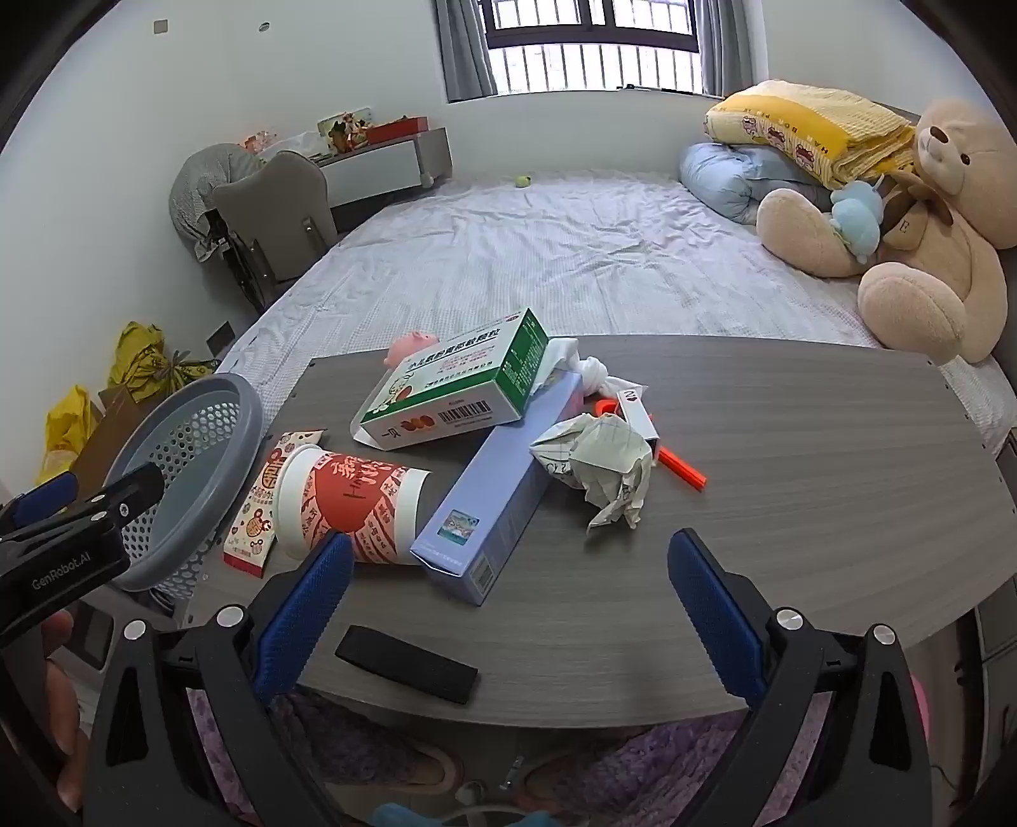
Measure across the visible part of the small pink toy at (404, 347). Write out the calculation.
Physical span ≈ 4.5 cm
Edge pixels: (384, 360), (429, 333)
Span in pixels = √((429 - 384)² + (360 - 333)²) = 52 px
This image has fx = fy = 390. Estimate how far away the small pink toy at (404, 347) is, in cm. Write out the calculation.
Depth = focal length × physical span / span in pixels = 390 × 4.5 / 52 = 33.8 cm
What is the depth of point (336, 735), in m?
0.37
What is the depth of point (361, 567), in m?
0.22
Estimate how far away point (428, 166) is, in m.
1.16
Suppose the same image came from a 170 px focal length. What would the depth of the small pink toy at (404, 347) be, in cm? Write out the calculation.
Depth = focal length × physical span / span in pixels = 170 × 4.5 / 52 = 14.7 cm
